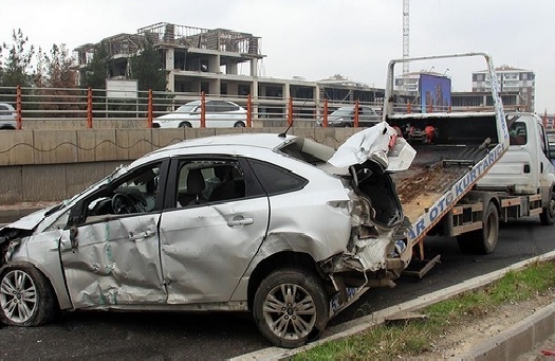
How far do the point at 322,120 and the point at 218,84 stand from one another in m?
51.9

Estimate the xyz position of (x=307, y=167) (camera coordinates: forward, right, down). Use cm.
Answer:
(489, 25, -11)

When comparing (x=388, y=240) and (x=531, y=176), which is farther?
(x=531, y=176)

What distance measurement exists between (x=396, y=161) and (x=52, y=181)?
11551mm

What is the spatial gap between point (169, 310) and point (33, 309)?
1.30 metres

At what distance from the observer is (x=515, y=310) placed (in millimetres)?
5490

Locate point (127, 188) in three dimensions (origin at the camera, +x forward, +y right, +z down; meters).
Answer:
(5.41, -1.41, 0.08)

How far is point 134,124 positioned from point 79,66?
3908 centimetres

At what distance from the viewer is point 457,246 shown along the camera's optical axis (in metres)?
9.49

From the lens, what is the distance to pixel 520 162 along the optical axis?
10770 millimetres

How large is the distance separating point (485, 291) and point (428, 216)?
3.33 ft

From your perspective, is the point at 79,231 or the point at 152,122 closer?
the point at 79,231

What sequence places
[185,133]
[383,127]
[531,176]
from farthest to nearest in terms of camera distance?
[185,133]
[531,176]
[383,127]

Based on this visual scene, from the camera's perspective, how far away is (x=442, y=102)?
91.6ft

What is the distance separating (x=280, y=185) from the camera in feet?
15.7

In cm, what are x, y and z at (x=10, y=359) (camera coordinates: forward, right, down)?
(448, -209, 140)

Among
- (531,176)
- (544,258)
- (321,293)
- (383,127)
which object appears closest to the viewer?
(321,293)

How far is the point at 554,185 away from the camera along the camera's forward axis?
11.8m

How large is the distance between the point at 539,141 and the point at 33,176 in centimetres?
1159

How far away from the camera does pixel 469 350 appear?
172 inches

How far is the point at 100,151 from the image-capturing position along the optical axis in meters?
15.6

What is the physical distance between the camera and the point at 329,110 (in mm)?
25834

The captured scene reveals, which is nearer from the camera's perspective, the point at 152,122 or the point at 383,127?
the point at 383,127
